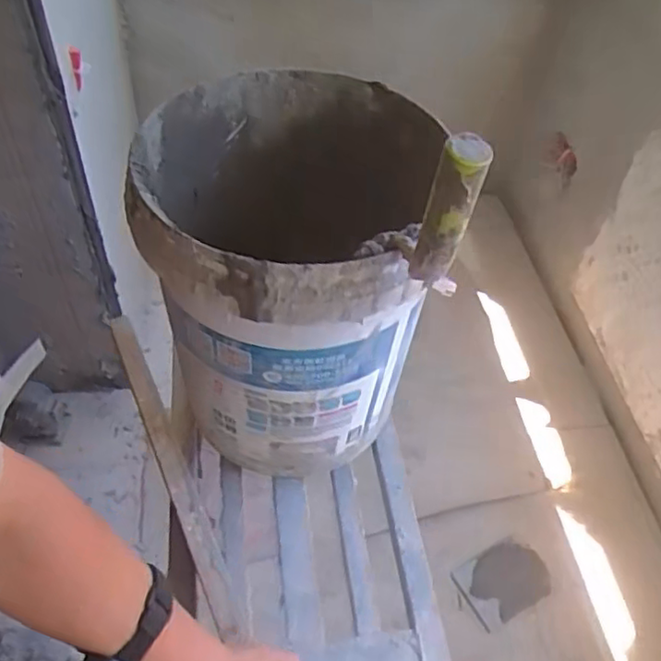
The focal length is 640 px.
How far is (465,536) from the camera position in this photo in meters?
1.37

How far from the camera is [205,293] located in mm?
512

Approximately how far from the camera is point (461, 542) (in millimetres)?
1363

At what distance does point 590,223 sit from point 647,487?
2.412 ft

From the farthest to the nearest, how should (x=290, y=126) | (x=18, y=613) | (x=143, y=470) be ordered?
(x=143, y=470) > (x=290, y=126) > (x=18, y=613)

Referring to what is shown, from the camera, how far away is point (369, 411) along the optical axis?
72.5 centimetres

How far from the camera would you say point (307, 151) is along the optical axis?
0.72 meters

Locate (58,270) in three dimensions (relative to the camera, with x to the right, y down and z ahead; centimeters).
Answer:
(-52.6, -11.5, 123.7)

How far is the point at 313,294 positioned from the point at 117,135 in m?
1.17

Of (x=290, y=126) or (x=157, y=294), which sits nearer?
(x=290, y=126)

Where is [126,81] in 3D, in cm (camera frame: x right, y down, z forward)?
(-47.7, -58.0, 149.0)

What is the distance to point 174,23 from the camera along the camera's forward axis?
53.53 inches

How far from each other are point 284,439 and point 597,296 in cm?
120.9

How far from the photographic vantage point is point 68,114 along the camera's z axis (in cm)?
100.8

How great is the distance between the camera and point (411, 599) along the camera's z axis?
683 millimetres

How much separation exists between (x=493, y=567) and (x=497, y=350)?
553mm

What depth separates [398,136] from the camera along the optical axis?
66.3 centimetres

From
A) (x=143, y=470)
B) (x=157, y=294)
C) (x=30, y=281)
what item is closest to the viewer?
(x=30, y=281)

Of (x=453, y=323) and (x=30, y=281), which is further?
(x=453, y=323)

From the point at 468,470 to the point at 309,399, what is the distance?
0.95 metres

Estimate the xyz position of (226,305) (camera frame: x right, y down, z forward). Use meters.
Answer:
(-0.083, -0.020, 0.509)

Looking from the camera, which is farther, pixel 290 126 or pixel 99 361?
pixel 99 361

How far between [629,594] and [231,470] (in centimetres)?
97.8
